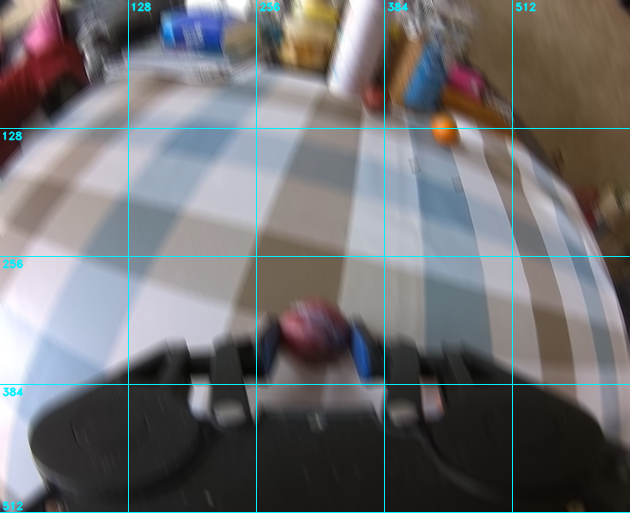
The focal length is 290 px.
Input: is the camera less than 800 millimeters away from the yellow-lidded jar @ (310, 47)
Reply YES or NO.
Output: YES
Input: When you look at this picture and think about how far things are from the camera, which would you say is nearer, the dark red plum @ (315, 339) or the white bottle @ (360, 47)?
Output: The dark red plum
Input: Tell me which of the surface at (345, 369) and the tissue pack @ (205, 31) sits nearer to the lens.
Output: The surface at (345, 369)
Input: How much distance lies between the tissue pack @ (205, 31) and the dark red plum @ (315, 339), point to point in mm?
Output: Approx. 479 millimeters
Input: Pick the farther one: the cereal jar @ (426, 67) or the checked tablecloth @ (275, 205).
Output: The cereal jar
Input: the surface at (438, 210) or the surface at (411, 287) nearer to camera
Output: The surface at (411, 287)
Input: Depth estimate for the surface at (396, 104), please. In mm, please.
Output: Approx. 373 millimeters
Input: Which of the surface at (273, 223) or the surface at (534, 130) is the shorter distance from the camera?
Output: The surface at (273, 223)
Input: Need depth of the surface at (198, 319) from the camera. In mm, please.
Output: Approx. 162 millimeters
